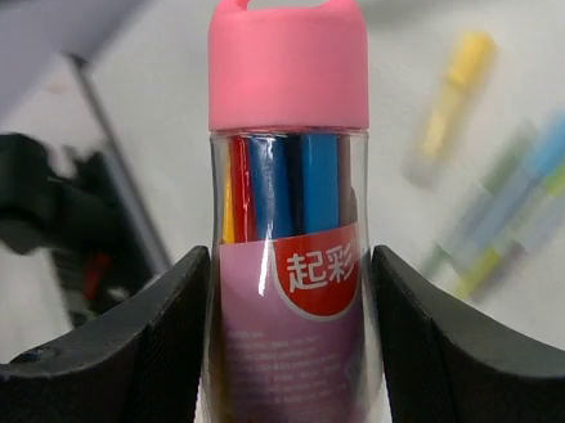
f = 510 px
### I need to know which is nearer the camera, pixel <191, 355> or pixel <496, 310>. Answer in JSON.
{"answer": "pixel <191, 355>"}

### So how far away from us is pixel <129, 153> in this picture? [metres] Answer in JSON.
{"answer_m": 0.499}

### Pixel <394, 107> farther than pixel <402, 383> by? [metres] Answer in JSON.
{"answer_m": 0.252}

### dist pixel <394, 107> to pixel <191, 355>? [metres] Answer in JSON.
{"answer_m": 0.282}

